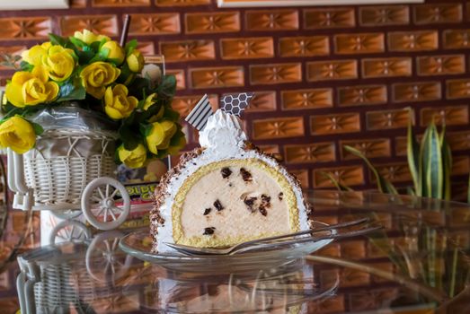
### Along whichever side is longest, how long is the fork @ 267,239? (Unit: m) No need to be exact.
0.15

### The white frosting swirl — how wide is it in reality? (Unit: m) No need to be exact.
0.03

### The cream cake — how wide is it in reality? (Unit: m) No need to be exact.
0.11

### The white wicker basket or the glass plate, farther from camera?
white wicker basket

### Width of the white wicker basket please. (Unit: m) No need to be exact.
0.09

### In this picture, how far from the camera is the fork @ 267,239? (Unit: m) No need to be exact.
0.60

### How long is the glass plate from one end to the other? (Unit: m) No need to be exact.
0.14

